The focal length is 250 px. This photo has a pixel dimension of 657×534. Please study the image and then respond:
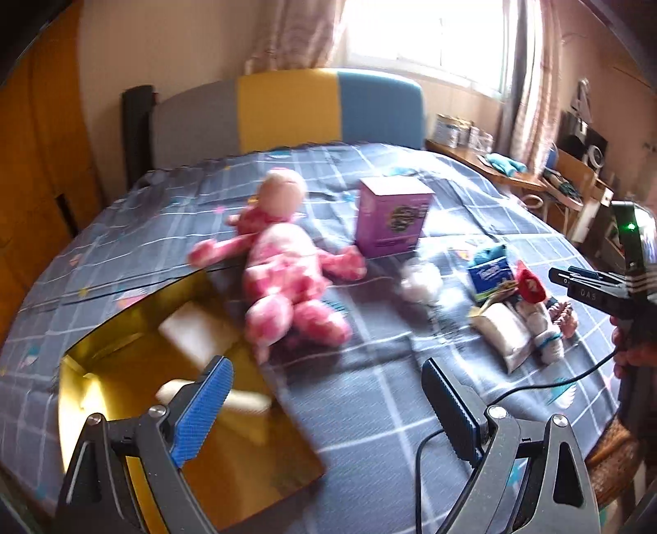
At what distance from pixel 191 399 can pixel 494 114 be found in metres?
1.91

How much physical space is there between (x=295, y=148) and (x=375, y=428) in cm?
85.7

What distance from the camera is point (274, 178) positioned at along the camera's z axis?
32.3 cm

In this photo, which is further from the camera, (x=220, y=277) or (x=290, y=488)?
(x=220, y=277)

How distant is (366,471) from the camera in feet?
0.60

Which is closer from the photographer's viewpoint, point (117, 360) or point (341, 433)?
point (341, 433)

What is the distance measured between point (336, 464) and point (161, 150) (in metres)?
1.09

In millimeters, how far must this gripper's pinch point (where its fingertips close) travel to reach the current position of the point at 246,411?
109

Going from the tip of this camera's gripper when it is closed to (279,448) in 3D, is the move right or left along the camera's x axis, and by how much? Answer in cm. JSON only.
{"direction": "left", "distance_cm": 4.4}

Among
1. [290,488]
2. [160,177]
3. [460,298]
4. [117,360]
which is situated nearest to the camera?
[290,488]

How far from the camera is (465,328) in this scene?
0.30 meters

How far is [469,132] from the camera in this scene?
108.2 centimetres

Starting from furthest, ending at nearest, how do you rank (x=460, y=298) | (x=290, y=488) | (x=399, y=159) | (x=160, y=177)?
1. (x=160, y=177)
2. (x=399, y=159)
3. (x=460, y=298)
4. (x=290, y=488)

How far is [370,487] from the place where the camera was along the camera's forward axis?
0.563 feet

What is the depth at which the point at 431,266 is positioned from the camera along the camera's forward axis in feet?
1.13

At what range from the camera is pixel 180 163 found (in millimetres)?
770

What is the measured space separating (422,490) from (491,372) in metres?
0.17

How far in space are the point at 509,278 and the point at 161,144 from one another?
1.14 m

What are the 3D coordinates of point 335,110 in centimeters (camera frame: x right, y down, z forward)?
(3.5, -66.0, 78.0)

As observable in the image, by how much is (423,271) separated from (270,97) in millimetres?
845

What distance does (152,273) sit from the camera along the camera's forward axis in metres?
0.38

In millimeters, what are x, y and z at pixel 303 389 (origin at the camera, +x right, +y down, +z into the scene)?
(-24, 108, 248)

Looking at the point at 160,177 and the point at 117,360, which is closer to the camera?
the point at 117,360

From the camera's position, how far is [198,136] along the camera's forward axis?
0.73 m

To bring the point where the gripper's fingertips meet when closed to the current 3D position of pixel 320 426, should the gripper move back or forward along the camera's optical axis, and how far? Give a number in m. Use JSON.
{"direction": "forward", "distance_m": 0.087}

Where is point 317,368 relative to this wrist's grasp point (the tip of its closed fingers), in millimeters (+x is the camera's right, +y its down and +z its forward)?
(-9, 54, 135)

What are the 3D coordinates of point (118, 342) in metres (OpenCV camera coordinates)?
(-0.296, 0.079, 0.261)
